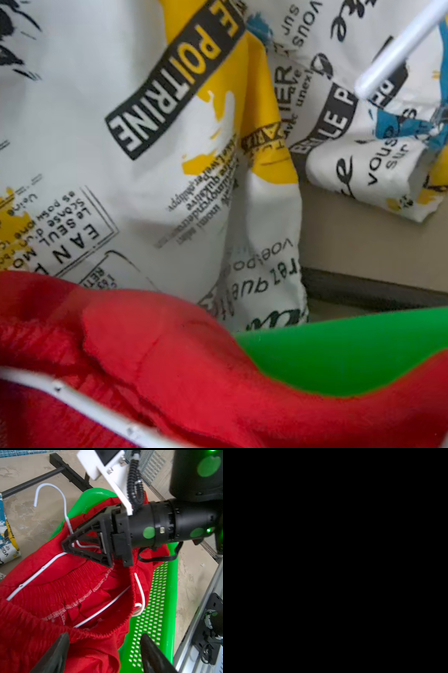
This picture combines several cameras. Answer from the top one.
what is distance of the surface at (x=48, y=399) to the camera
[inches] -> approximately 6.7 in
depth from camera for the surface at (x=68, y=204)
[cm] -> approximately 24.9 cm
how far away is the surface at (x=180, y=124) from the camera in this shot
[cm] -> approximately 22.5 cm
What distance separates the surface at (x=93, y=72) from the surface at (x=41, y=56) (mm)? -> approximately 22 mm
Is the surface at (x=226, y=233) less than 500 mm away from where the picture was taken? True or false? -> true
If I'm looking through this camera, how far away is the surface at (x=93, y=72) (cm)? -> approximately 21.9 cm
